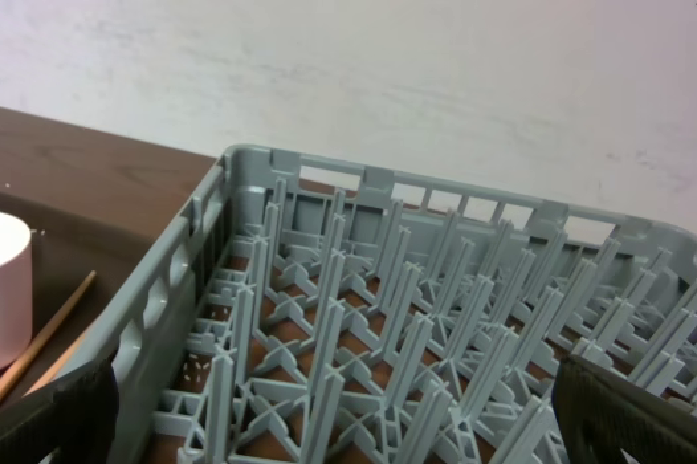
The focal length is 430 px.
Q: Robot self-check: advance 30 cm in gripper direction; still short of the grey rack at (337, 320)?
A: no
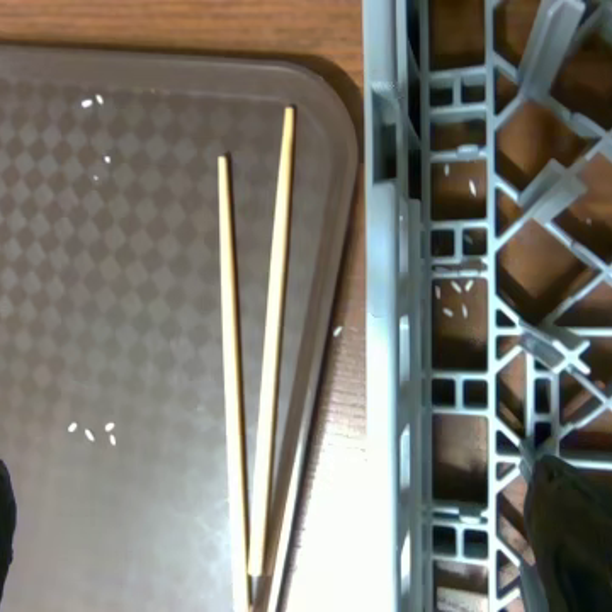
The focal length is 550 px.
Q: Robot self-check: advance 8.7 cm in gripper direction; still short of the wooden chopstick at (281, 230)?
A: yes
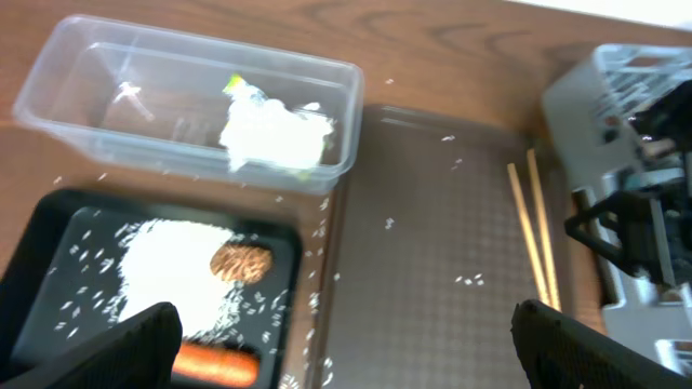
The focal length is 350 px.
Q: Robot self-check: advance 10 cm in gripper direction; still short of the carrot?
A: yes
